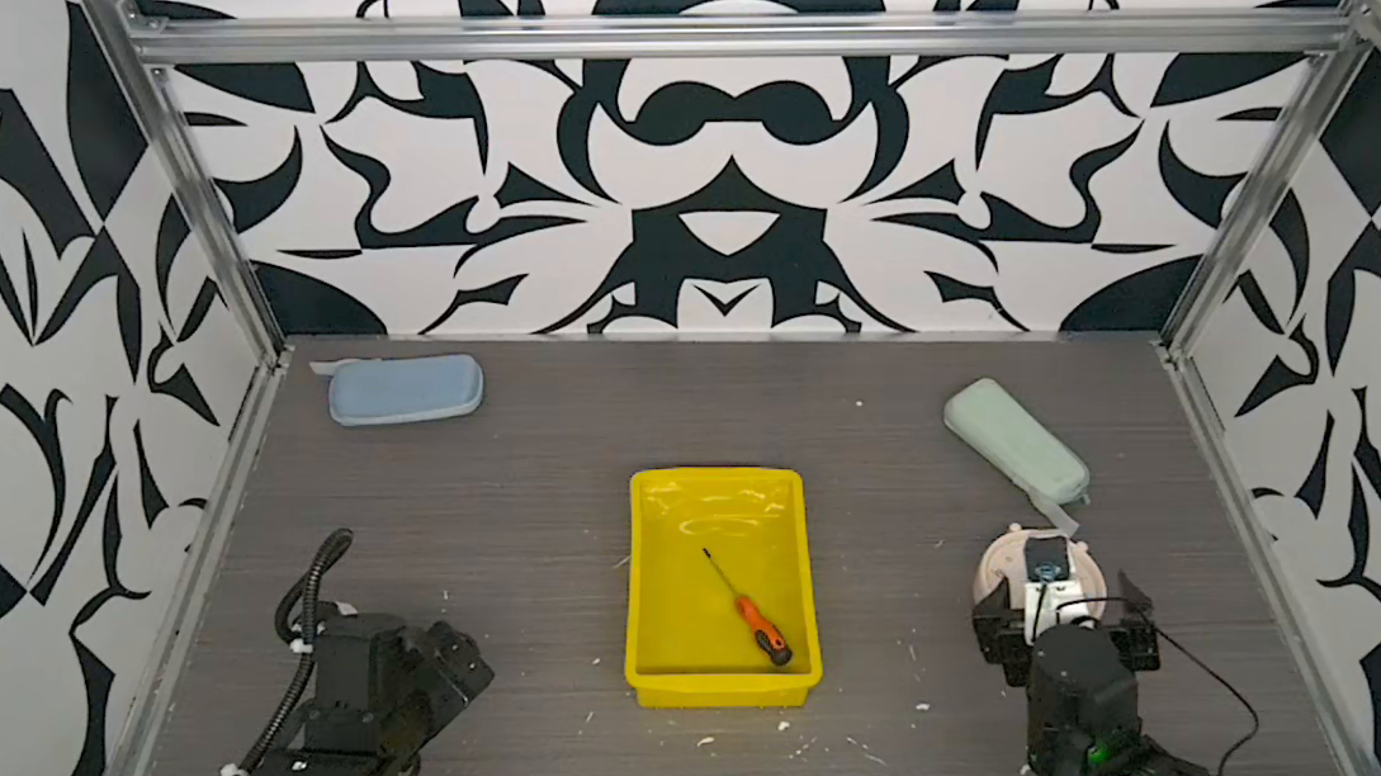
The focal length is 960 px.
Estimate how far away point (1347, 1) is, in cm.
93.6
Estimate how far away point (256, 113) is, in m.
1.028
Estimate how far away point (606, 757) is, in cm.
89.8
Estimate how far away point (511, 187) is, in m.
1.107
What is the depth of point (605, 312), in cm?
125.4
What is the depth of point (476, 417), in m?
1.150
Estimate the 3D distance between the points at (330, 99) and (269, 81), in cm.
6.1
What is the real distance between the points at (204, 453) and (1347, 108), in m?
1.335
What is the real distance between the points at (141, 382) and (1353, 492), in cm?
124.7
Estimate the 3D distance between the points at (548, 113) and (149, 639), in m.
0.710
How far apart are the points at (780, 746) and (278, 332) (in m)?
0.845
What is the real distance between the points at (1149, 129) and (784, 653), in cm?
70.0
